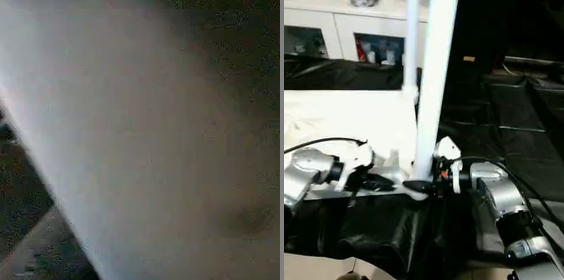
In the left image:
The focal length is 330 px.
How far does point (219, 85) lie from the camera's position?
0.141ft

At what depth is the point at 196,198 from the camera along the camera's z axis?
53 mm

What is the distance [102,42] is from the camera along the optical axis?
0.142 feet

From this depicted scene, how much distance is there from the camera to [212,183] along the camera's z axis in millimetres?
51
